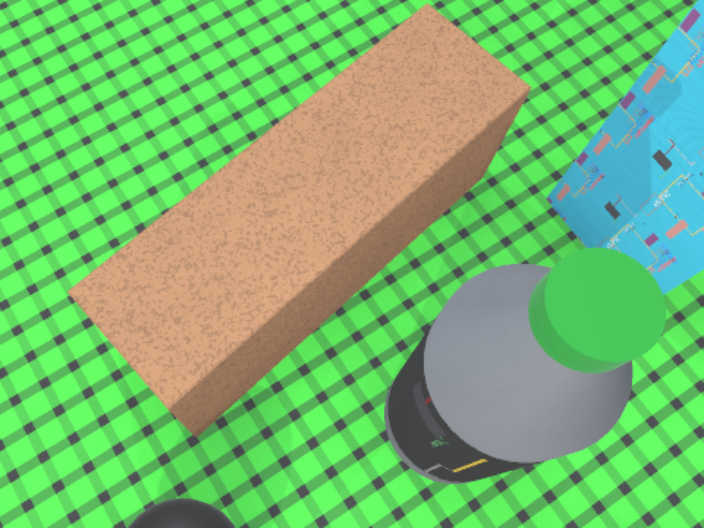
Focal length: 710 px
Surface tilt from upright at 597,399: 27 degrees
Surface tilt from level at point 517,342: 63 degrees
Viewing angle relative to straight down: 21 degrees
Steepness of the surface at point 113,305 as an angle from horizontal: 0 degrees
